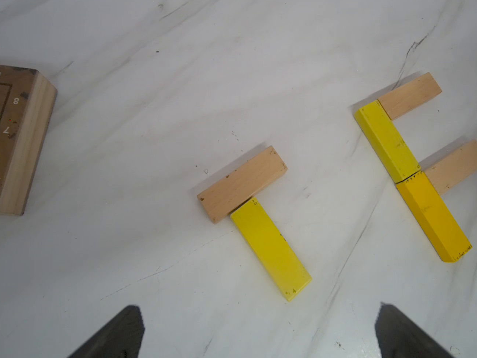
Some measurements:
Query: Compared to 1 centimeter, is the yellow block at <265, 239> wider? True or false?
Result: true
Query: What is the longest dimension of the yellow plank at <389, 146>?
Result: roughly 8.7 centimeters
Query: From where this photo was taken, how far away is the beige plank at <233, 190>?
Result: roughly 23.4 centimeters
Query: Camera-to-yellow plank at <389, 146> range?
Result: roughly 27.2 centimeters
Query: I'm about to grab the yellow plank at <389, 146>. How wide is it?
Result: roughly 3.3 centimeters
Query: How far is the yellow block at <265, 239> from where the picture was taken?
Result: roughly 22.7 centimeters
Query: Planning a pinch grasp: is the beige plank at <233, 190> narrower than the 6 centimeters finger gap? True or false?
Result: true
Query: Let me know the length of the yellow block at <265, 239>.
Result: roughly 8.9 centimeters
